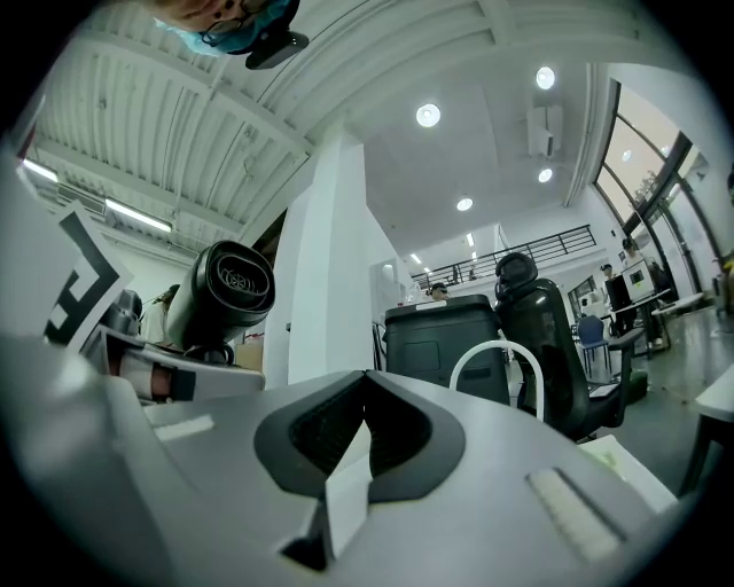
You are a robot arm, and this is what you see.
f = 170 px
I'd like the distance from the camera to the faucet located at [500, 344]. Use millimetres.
Approximately 328 mm

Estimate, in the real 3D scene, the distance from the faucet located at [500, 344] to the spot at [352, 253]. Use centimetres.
Approximately 60.5 cm

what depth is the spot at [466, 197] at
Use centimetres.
Approximately 485.1 cm

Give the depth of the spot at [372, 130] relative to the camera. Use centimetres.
Approximately 111.0 cm

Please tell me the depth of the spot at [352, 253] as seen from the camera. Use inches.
Approximately 28.6 in

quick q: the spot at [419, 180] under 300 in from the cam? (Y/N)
Y

